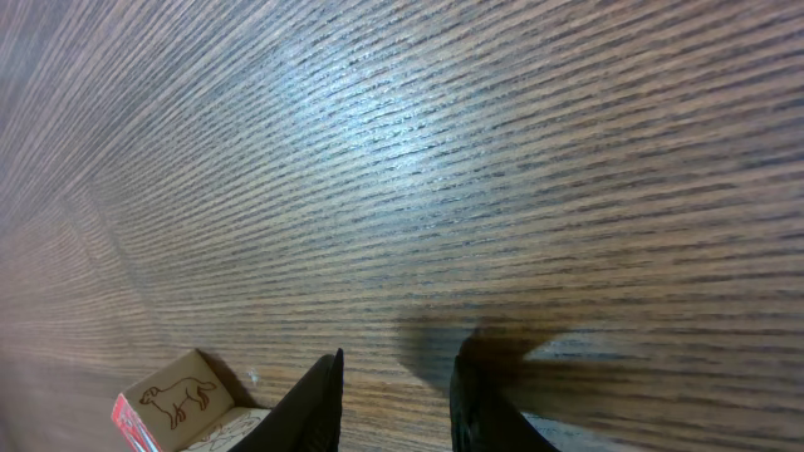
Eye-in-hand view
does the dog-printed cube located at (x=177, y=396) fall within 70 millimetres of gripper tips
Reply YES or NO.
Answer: NO.
